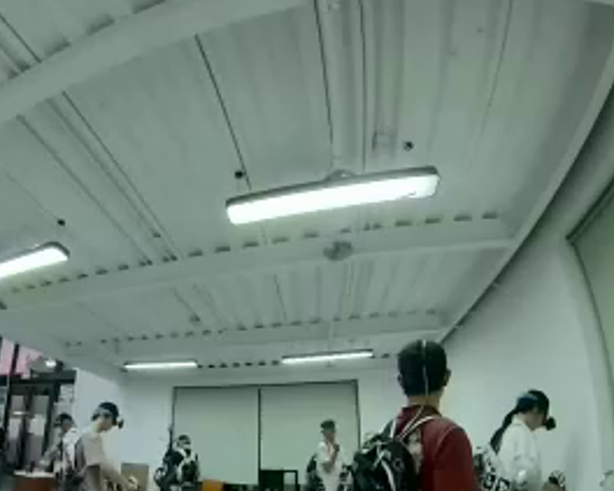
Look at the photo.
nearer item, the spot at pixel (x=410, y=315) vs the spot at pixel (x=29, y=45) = spot at pixel (x=29, y=45)
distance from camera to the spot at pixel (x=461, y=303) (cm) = 409
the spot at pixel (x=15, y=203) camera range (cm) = 201
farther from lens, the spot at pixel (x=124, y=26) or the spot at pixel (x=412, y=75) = spot at pixel (x=412, y=75)
